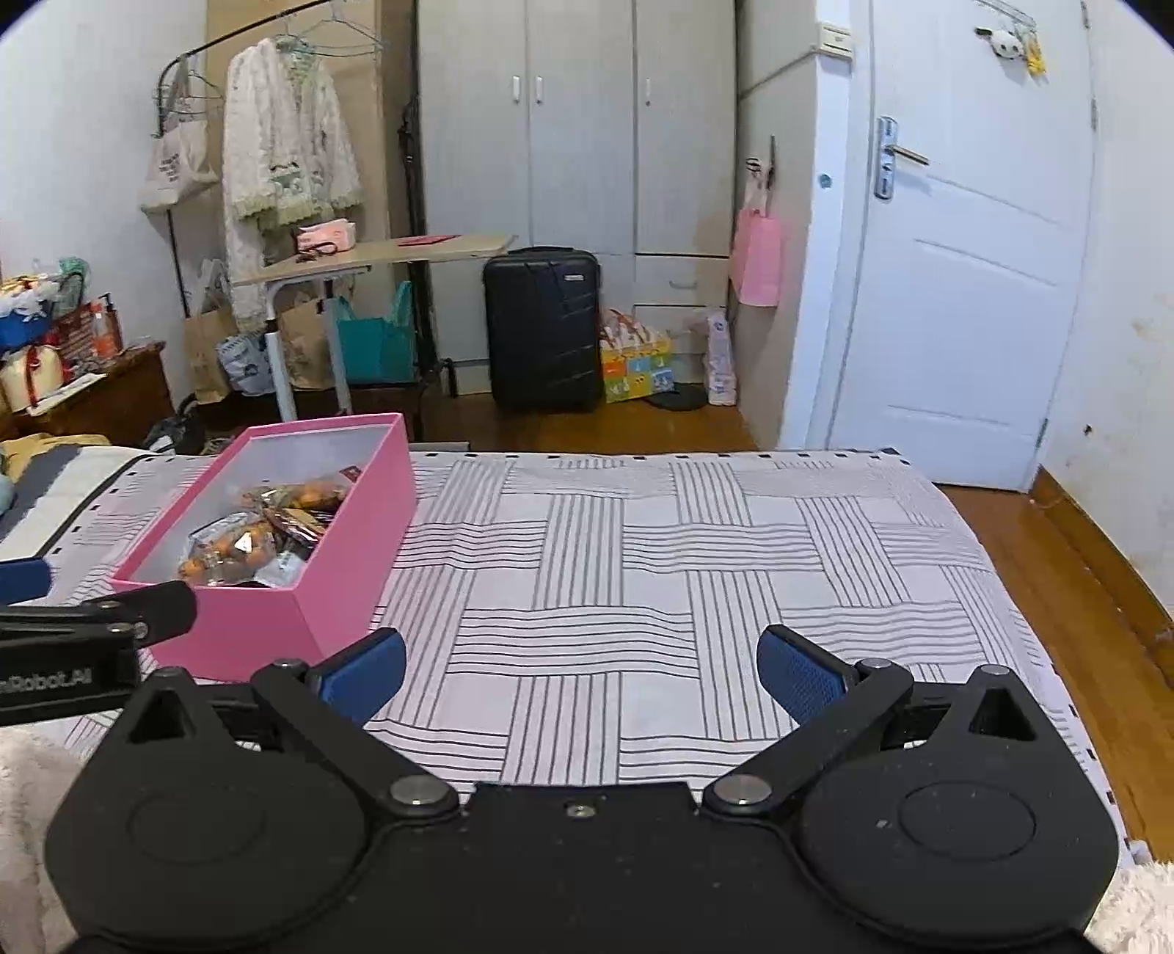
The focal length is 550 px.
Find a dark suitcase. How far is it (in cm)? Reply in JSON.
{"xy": [540, 293], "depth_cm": 158.4}
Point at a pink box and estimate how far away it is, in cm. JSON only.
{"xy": [315, 617], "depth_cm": 35.9}
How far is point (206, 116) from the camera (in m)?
1.174
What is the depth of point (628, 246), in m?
1.739
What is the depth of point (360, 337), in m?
1.486
